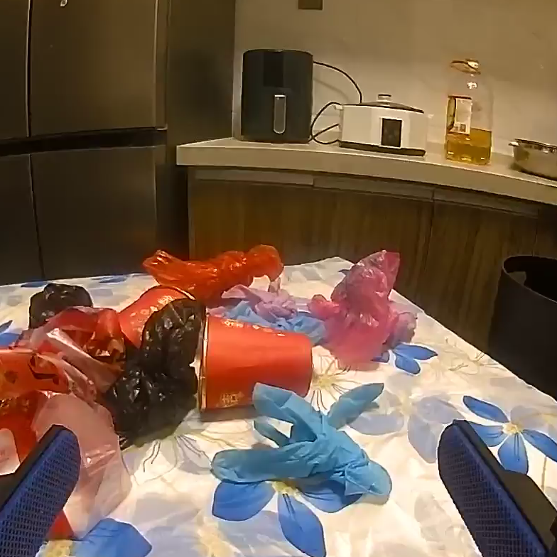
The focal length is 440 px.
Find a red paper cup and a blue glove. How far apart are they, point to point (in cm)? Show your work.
Red paper cup: at (241, 355), depth ≈ 32.5 cm
Blue glove: at (316, 452), depth ≈ 26.7 cm
Gap in the image plane ≈ 7.5 cm
Depth gap = 32.5 - 26.7 = 5.8 cm
Straight-line distance = √(gap in the image plane² + depth gap²) = √(7.5² + 5.8²) = 9.5 cm
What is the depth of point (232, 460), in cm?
27.8
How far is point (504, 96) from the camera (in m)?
1.28
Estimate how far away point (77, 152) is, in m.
0.95
